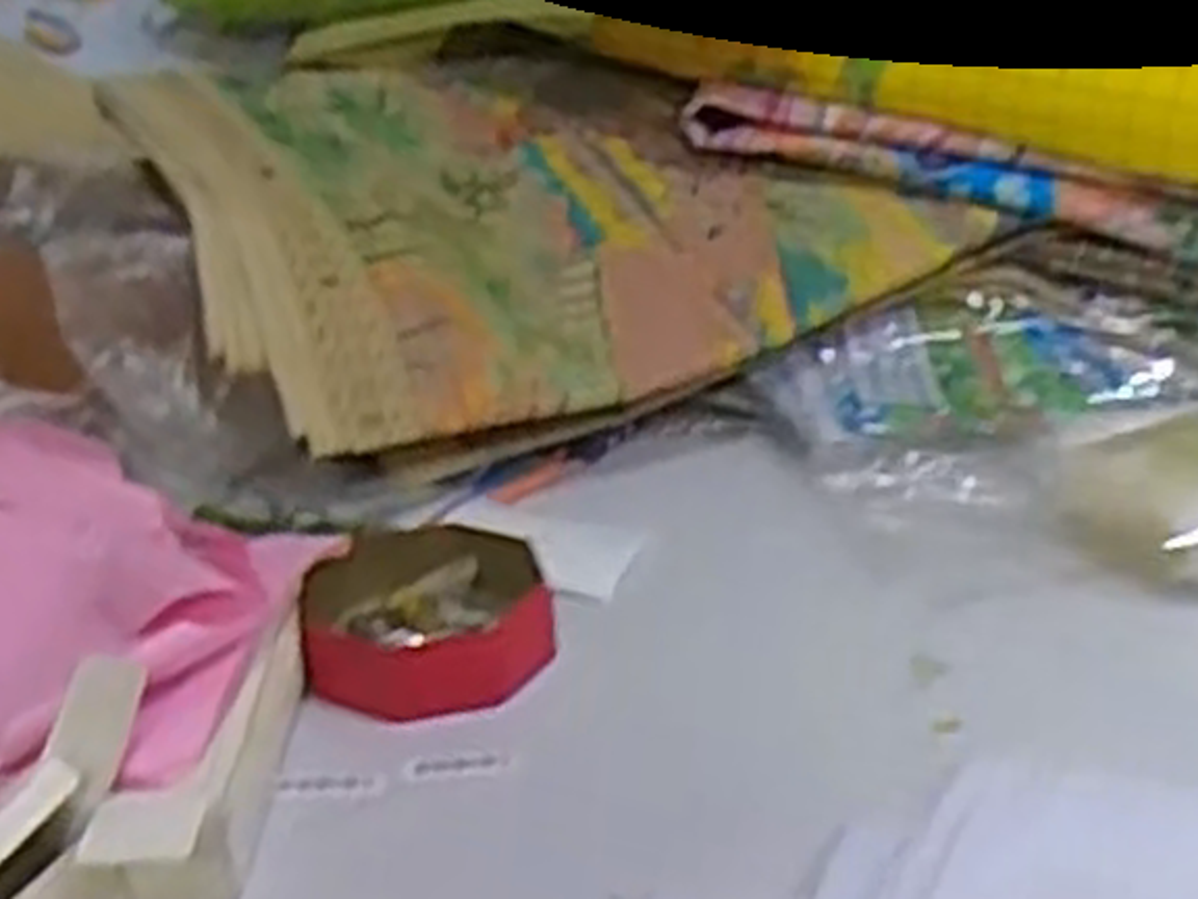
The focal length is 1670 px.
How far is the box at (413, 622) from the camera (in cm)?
76.6
